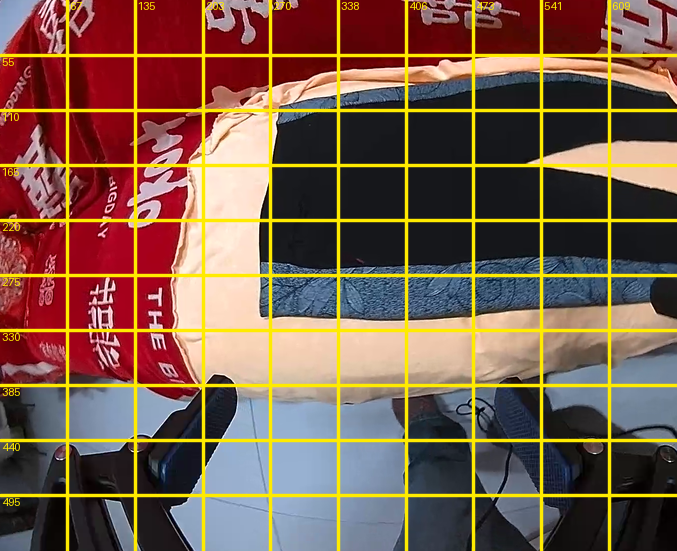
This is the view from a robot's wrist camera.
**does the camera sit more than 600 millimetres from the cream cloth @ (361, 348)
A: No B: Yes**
A

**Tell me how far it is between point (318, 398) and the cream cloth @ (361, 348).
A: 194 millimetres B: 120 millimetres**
B

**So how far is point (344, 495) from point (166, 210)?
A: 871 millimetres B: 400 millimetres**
A

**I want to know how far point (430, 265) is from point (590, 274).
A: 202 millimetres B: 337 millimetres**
A

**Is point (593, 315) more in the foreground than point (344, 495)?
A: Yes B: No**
A

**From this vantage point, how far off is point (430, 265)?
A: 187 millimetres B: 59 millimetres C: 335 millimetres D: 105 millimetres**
C

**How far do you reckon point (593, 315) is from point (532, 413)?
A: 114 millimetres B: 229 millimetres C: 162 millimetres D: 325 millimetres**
D

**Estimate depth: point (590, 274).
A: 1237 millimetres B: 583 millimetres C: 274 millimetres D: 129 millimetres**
C

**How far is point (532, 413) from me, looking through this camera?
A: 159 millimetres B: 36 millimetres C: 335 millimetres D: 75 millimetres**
D

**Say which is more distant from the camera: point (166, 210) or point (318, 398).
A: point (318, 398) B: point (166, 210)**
B

